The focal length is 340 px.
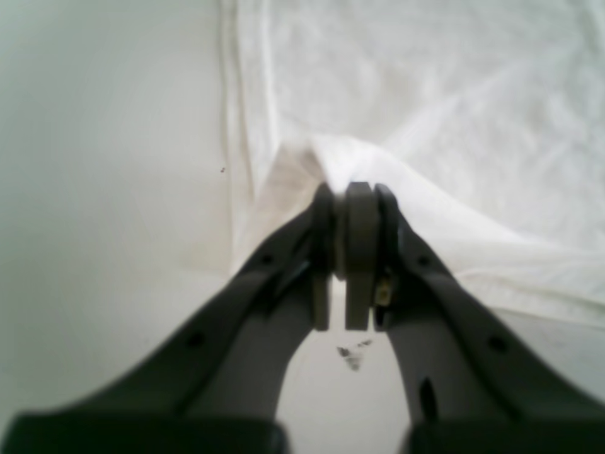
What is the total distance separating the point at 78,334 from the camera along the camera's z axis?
0.199m

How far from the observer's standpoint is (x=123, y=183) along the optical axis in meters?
0.208

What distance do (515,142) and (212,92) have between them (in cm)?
18.0

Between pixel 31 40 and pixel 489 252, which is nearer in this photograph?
pixel 489 252

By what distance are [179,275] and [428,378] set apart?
0.154m

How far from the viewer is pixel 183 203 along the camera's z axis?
201 mm

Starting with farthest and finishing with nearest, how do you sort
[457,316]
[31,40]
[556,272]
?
[31,40] > [556,272] > [457,316]

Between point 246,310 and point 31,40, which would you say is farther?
point 31,40

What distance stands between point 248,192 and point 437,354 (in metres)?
0.147

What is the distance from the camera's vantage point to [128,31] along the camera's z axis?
22.5 cm

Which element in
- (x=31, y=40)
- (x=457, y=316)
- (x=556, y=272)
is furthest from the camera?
(x=31, y=40)

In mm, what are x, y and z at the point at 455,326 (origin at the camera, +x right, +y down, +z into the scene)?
(29, 19, 62)

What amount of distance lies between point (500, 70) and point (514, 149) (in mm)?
50

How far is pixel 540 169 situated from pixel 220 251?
18.6 cm

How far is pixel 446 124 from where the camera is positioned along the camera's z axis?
0.188 meters

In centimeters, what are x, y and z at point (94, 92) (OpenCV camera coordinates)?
(-12.2, -8.0, 22.1)

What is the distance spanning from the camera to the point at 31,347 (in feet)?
0.662

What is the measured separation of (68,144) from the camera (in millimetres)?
218

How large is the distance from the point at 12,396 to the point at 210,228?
0.137 metres

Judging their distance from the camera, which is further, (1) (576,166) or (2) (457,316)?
(1) (576,166)

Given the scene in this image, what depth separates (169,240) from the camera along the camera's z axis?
0.653 ft

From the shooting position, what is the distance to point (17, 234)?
21.4cm

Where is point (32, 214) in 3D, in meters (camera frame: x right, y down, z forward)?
(-0.152, -0.007, 0.214)
